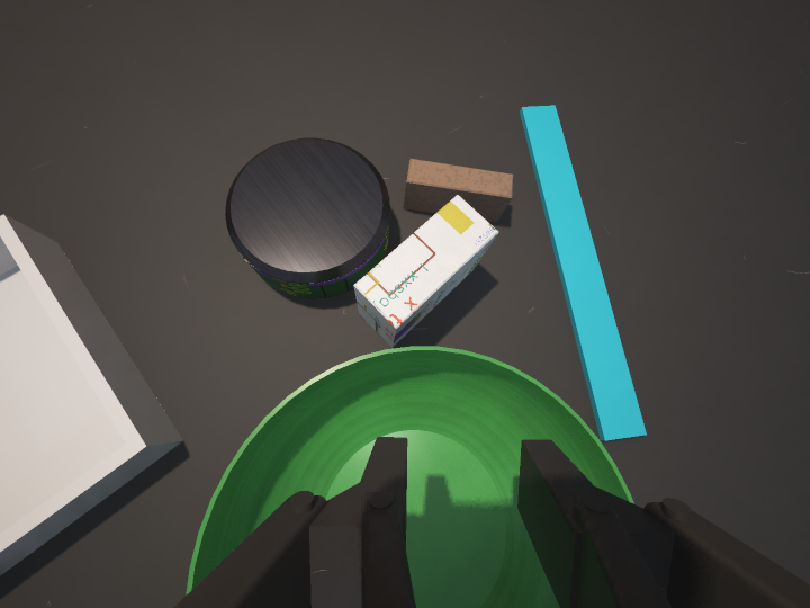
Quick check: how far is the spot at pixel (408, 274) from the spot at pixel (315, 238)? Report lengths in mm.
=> 54 millimetres
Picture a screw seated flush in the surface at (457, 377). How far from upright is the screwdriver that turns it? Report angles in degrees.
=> 63°
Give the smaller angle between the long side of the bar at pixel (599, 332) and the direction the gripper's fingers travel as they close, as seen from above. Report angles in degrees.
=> 82°
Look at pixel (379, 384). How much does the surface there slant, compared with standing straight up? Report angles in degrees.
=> 34°
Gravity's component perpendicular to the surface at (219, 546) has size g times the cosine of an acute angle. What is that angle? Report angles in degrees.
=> 80°
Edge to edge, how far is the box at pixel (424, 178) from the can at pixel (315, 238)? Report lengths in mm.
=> 12 millimetres
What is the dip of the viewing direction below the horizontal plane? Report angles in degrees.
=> 74°
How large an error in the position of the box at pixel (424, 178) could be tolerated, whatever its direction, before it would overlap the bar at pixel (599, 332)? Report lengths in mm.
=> 29 millimetres
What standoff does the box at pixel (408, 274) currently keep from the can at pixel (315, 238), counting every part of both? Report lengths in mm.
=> 11 millimetres
